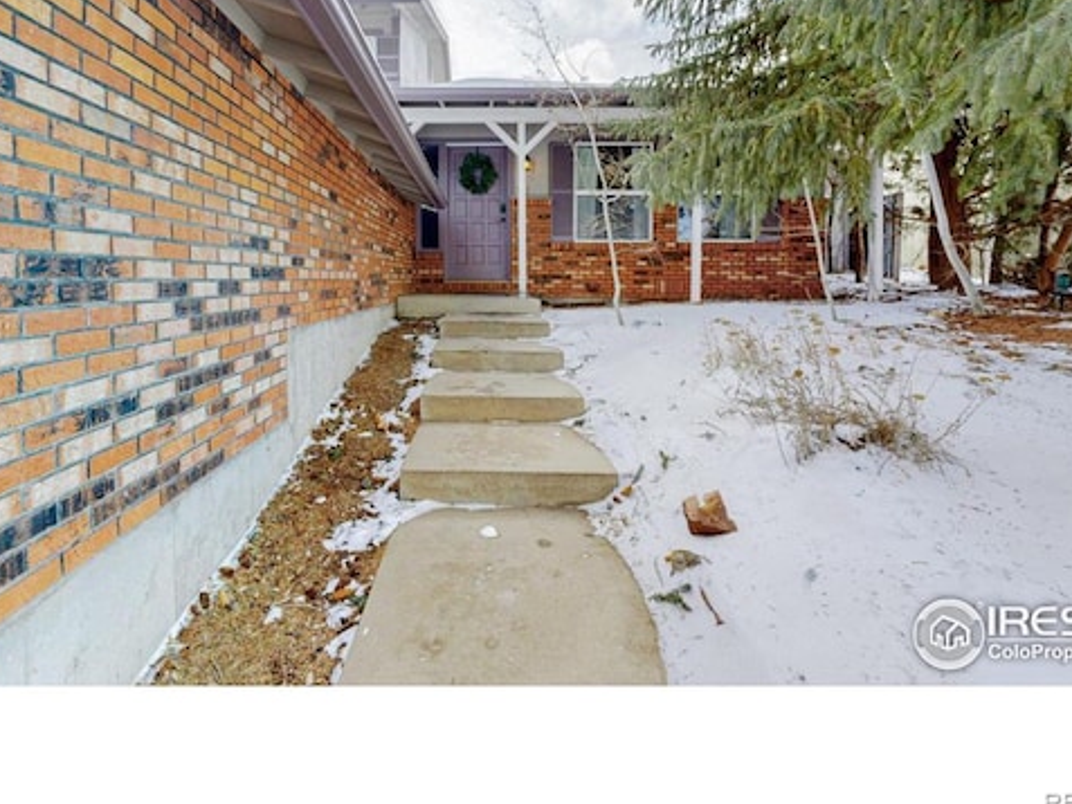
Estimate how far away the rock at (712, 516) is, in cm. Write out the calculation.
Opposite edges: (685, 521), (728, 510)
Physical size ≈ 18.9 cm
Apparent size = sqrt((728 - 685)^2 + (521 - 510)^2) = 44 px
Focal length ≈ 550 px
Distance = focal length * physical size / apparent size = 550 * 18.9 / 44 = 236.2 cm
